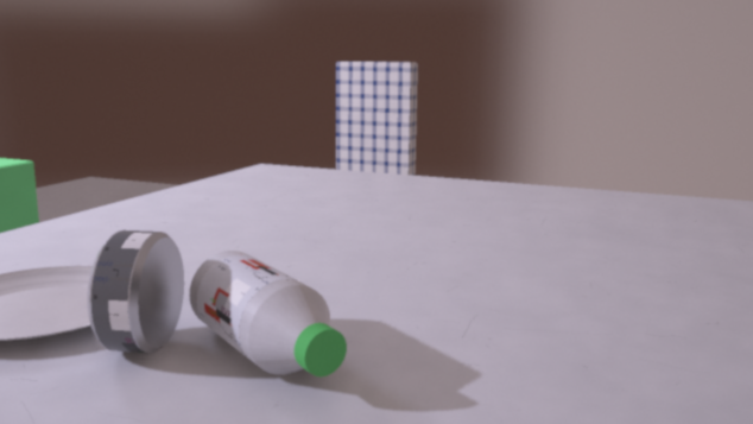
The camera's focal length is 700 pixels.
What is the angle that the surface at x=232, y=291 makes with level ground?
around 49 degrees
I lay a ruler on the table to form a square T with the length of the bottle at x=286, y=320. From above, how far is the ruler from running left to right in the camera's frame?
around 36 degrees
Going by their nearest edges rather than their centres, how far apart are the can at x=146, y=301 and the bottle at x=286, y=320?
around 0.8cm
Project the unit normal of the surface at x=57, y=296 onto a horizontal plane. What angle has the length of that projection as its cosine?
around 90 degrees
